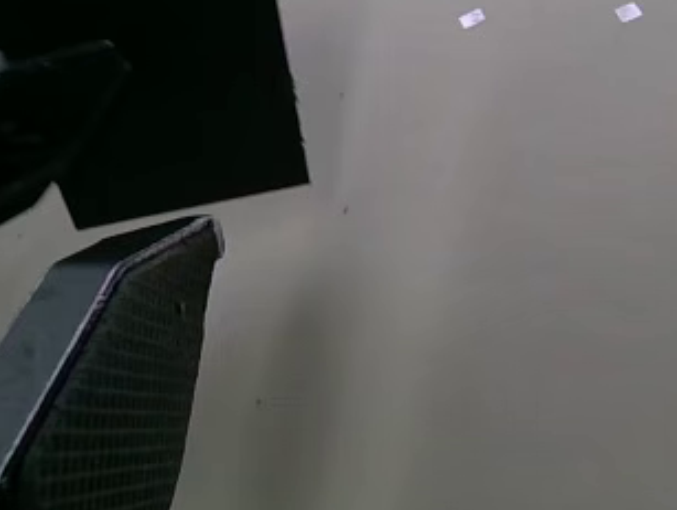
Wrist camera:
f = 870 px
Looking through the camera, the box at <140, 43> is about 12.1 cm away.
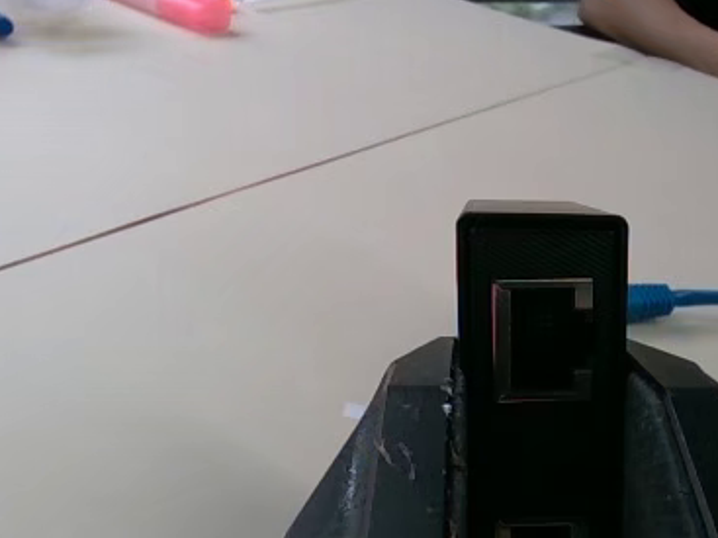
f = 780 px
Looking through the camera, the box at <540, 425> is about 8.4 cm away.
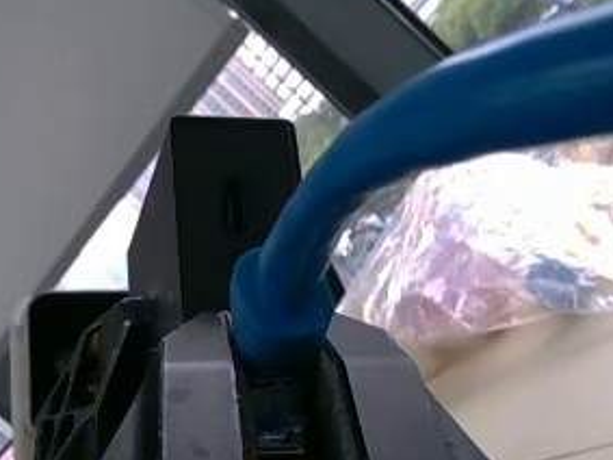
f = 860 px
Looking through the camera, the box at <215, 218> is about 13.2 cm away.
